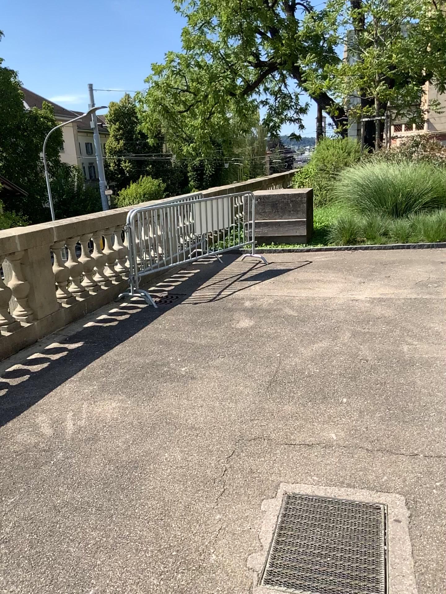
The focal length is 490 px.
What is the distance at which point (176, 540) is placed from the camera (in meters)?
2.10

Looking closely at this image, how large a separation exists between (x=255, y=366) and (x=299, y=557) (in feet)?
6.40

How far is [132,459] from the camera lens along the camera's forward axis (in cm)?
272

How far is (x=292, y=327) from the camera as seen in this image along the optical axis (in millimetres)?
4691

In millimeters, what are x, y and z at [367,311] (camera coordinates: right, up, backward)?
(1442, -204, -4914)

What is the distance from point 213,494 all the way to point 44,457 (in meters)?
1.08

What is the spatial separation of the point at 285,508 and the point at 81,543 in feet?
2.97

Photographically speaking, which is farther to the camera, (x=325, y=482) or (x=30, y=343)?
(x=30, y=343)

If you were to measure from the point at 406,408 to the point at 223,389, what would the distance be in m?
1.22

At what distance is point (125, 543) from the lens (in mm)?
2109

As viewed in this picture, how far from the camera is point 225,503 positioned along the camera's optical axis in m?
2.30

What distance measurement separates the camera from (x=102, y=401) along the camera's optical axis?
136 inches

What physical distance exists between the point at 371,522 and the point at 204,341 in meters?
2.61

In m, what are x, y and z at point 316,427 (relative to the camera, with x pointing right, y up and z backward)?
(0.55, -0.79, -2.87)

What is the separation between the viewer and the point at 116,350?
4449 mm

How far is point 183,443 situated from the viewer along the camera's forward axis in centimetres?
284

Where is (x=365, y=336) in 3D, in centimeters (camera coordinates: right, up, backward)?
(123, -40, -425)

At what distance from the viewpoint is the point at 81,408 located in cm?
338

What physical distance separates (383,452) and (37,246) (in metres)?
3.74
